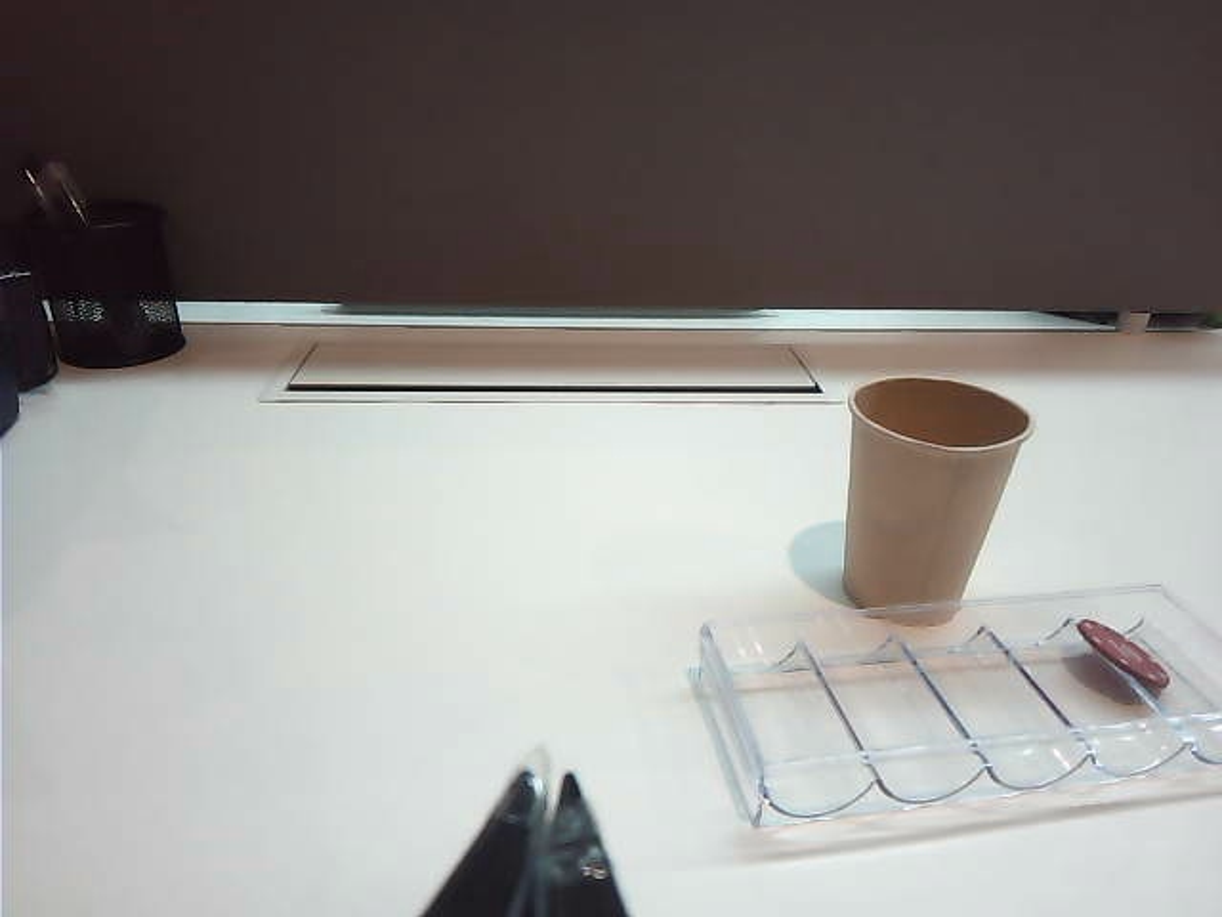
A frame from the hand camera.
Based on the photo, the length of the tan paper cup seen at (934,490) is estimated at 10 centimeters.
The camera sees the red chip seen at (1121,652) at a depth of 35 centimeters.
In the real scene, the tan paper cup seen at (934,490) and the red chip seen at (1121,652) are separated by 10 centimeters, point to point.
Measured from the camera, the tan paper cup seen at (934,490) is 34 centimeters away.
